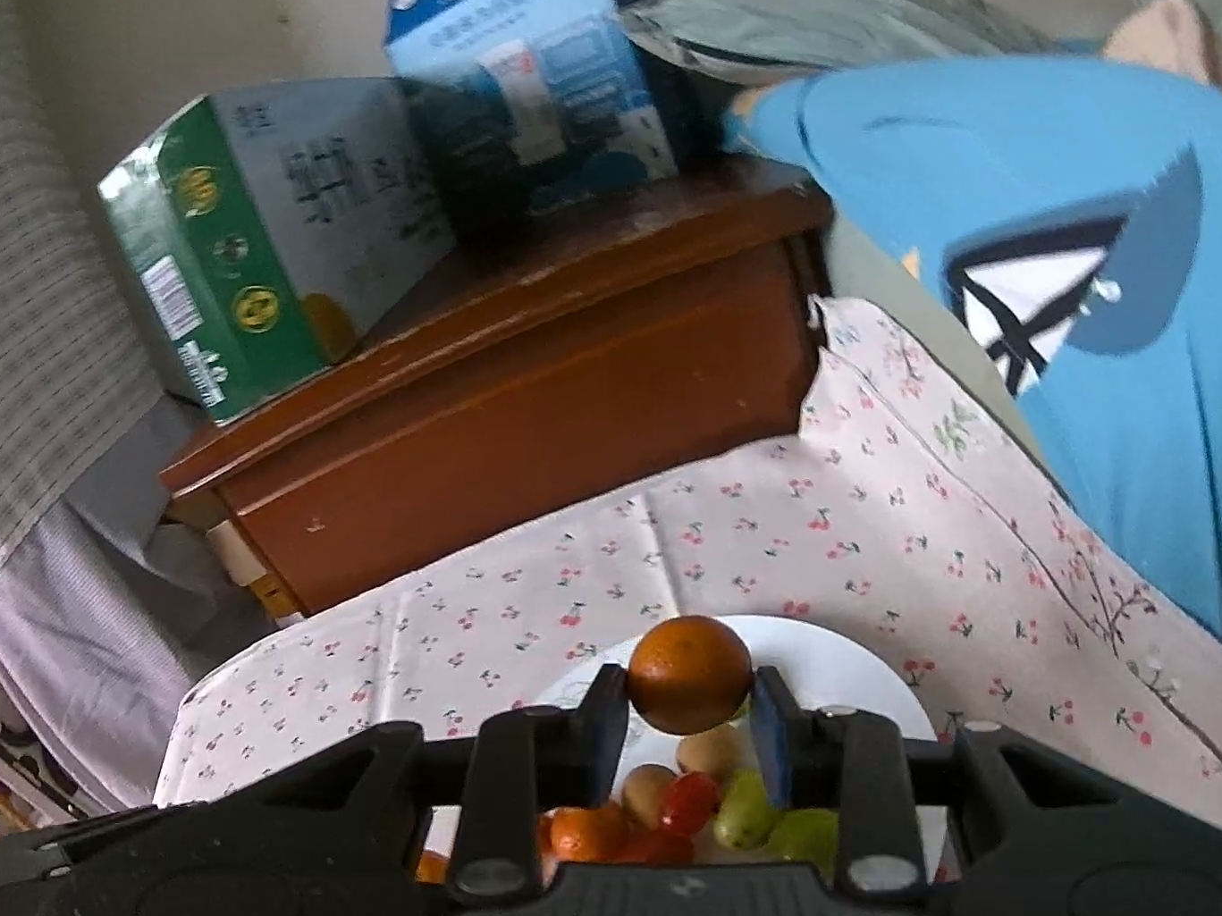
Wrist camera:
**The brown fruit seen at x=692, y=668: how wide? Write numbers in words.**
three centimetres

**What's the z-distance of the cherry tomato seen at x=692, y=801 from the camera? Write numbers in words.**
twenty-three centimetres

